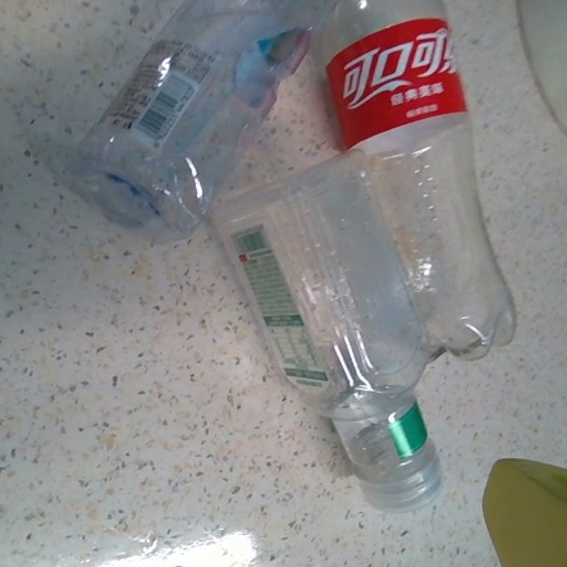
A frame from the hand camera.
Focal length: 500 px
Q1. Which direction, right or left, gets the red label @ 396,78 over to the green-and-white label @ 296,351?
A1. Left

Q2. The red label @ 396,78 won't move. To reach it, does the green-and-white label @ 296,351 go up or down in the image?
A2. Up

